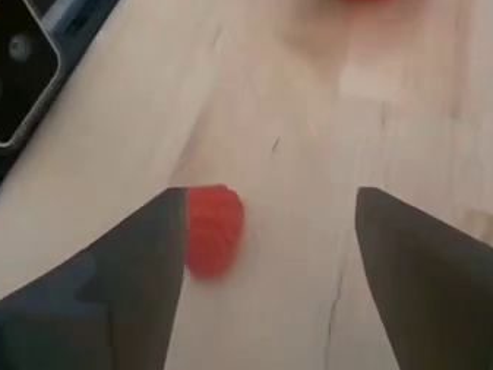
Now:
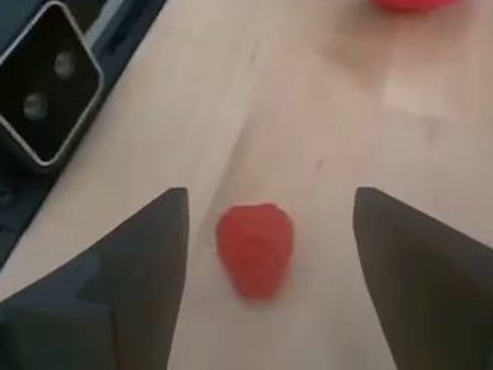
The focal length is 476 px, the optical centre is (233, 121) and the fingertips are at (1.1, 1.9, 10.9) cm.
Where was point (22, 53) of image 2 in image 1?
out of view
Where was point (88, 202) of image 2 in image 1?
[45, 184]
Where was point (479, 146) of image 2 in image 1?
[430, 131]
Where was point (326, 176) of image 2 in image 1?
[282, 159]
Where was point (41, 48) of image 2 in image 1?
out of view
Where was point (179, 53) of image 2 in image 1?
[140, 37]
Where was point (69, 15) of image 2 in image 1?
out of view
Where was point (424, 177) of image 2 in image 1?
[377, 160]
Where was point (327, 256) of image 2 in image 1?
[279, 237]
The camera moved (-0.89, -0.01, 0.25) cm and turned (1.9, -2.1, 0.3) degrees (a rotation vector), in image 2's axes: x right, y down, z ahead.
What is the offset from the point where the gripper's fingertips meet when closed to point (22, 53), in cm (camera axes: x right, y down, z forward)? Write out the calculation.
Match in image 1: out of view, so can't triangulate
Depth ≈ 13.9 cm
Right of the camera = (x - centre x) × depth / focal length = (22 - 233) × 13.9 / 476 = -6.2 cm
Down from the camera = (y - centre y) × depth / focal length = (53 - 121) × 13.9 / 476 = -2.0 cm
Offset = (right, down, depth) - fingertips = (-6.2, -2.0, 13.9) - (1.1, 1.9, 10.9) = (-7.3, -3.9, 3.0) cm
Would closing now pinch that exact spot? no
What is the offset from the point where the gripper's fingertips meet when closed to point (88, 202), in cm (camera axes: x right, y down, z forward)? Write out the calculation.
Match in image 1: (45, 184)
Lens distortion: small
Corrected for the turn = (45, 184) rotated by (-1.9, 2.1, -0.3) degrees = (64, 200)
Shift in x = 64 - 88 = -24 px
Pixels from centre = 64 - 233 = -169 px
Depth = (focal length × move right - pixels from centre × move ahead) / shift = (476 × (-0.89) - (-169) × 0.25) / (-24) = (-423.64 - (-42.25)) / (-24) = -381.39 / (-24) = 15.9 cm
Right of the camera = (x - centre x) × depth / focal length = (88 - 233) × 15.9 / 476 = -4.8 cm
Down from the camera = (y - centre y) × depth / focal length = (202 - 121) × 15.9 / 476 = 2.7 cm
Offset = (right, down, depth) - fingertips = (-4.8, 2.7, 15.9) - (1.1, 1.9, 10.9) = (-5.9, 0.8, 5.0) cm
Would closing now pinch that exact spot? no
